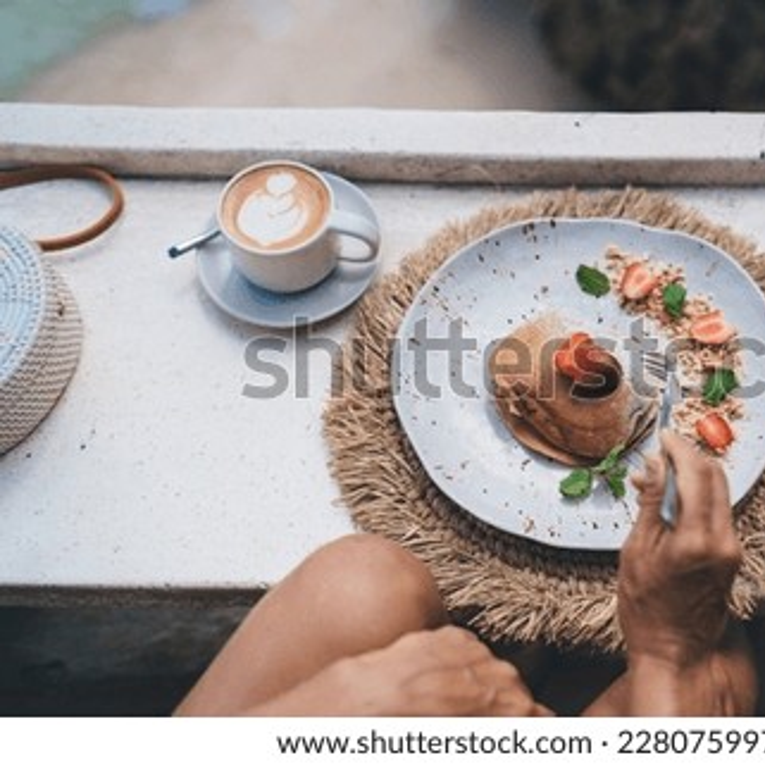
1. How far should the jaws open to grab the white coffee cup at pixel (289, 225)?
I'd estimate 0.119 m.
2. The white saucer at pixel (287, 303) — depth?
Roughly 1.169 m.
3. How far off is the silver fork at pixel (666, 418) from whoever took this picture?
1.129 m, roughly.
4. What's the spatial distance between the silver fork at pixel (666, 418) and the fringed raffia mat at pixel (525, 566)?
Straight line: 0.147 m.
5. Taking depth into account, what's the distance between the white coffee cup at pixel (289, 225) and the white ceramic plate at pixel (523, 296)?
About 0.180 m, straight-line.
